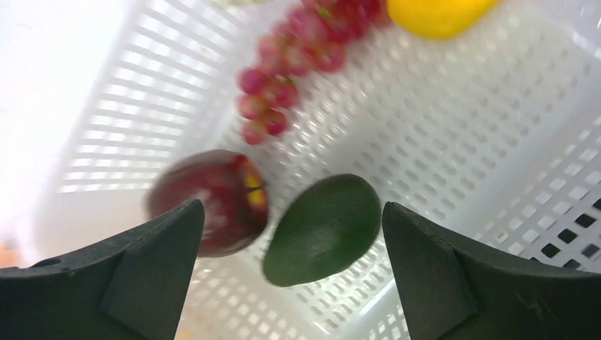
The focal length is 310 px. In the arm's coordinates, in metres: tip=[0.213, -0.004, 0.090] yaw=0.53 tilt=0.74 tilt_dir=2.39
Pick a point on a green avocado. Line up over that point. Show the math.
Green avocado: pixel (324, 226)
Spot straight below the gripper: (314, 182)
Error right in the image ≈ 0.010 m
Error up in the image ≈ -0.022 m
Image right, in the arm's axes = (cos(yaw), sin(yaw)) = (cos(0.53), sin(0.53)) = (0.863, 0.506)
Image up, in the arm's axes = (-sin(yaw), cos(yaw)) = (-0.506, 0.863)
Move = error right × image right + error up × image up = 0.010 × (0.863, 0.506) + (-0.022) × (-0.506, 0.863) = (0.020, -0.014) m
New position = tip + move = (0.213, -0.004) + (0.020, -0.014) = (0.233, -0.018) m
Length of the move = √(0.020² + (-0.014)²) = 0.024 m
Lined up before the move (within 0.02 m)? 0.024 ≥ 0.02, so no
